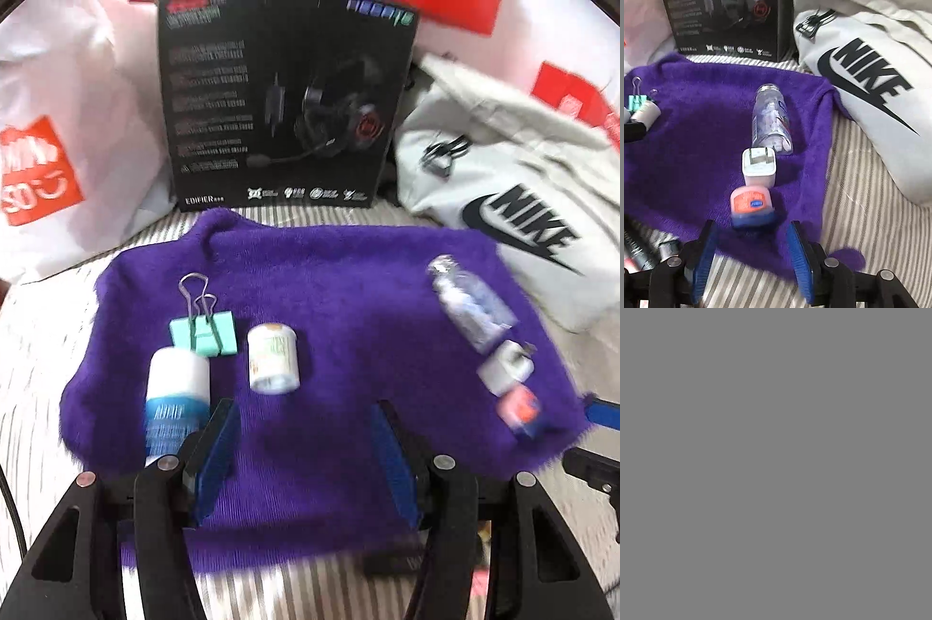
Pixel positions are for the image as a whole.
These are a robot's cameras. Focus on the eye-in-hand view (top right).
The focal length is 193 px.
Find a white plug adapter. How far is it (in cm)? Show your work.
Position in the image: (759, 167)
Opposite edges: (759, 147), (759, 185)
Size in pixels = 185 - 147 = 38 px
True size ~ 3.2 cm
Distance from the camera = focal length * true size / size in pixels = 193 * 3.2 / 38 = 16.3 cm
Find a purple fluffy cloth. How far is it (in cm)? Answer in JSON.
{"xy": [702, 126], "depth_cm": 21.4}
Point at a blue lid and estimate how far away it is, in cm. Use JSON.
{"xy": [753, 219], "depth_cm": 14.3}
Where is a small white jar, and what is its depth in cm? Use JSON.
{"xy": [647, 113], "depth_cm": 20.5}
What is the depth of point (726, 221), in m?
0.163
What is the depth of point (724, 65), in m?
0.223
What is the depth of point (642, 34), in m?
0.240
